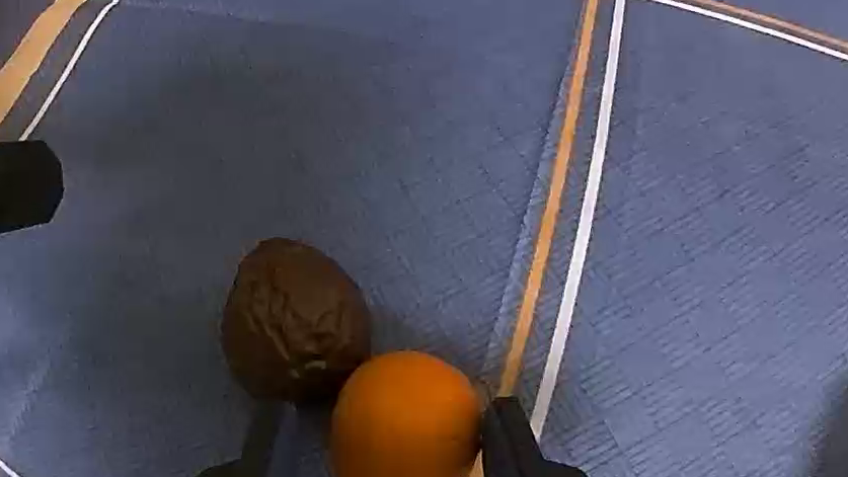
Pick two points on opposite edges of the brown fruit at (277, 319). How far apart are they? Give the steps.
Actual size ≈ 3.5 cm
Edges: (222, 315), (371, 328)
Apparent size = √((371 - 222)² + (328 - 315)²) = 150 px
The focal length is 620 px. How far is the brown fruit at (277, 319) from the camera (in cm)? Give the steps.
Distance from the camera = focal length × actual size / apparent size = 620 × 3.5 / 150 = 14.5 cm
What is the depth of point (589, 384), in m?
0.141
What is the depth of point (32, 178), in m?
0.115
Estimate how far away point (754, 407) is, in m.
0.130
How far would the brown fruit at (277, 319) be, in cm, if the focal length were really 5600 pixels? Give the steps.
Distance from the camera = focal length × actual size / apparent size = 5600 × 3.5 / 150 = 130.7 cm
